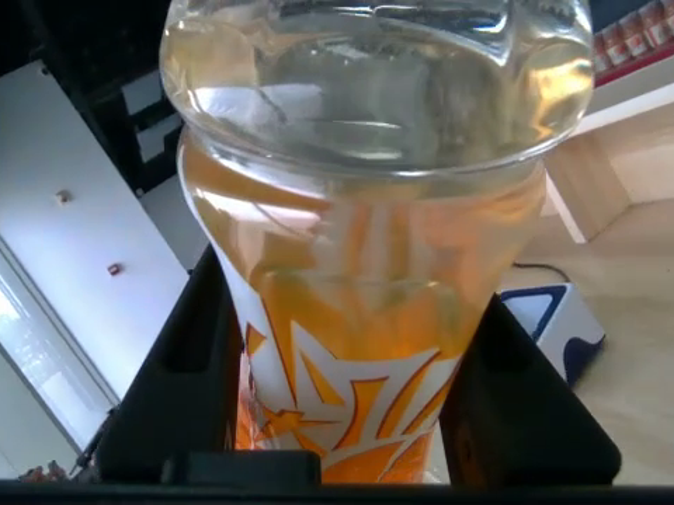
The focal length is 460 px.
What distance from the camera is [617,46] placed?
1.926 m

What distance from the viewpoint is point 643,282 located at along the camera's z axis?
0.450 meters

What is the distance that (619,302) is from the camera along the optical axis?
0.445m

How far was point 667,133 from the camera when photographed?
558 millimetres

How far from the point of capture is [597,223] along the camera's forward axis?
608mm

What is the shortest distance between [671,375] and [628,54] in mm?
2020

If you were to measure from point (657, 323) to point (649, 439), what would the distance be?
0.413ft

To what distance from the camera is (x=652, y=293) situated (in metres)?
0.429

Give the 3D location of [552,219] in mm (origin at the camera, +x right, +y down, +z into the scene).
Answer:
(329, -50, 733)

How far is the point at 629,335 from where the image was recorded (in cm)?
39.7

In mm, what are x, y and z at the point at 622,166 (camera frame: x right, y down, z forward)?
(365, -111, 620)

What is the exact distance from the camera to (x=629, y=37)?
73.96 inches

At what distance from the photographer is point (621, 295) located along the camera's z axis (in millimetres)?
452

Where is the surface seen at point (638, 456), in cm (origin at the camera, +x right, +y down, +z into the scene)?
(18.3, 12.5, 29.6)
